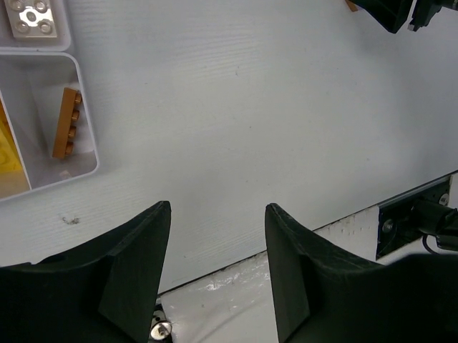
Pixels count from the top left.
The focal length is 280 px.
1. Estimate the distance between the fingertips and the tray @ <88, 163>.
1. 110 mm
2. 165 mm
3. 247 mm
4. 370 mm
2
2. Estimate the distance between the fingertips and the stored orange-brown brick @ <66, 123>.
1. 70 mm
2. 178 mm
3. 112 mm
2
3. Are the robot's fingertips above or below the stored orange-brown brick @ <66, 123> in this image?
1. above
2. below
2
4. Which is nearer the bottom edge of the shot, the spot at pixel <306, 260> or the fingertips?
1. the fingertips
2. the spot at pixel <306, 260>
2
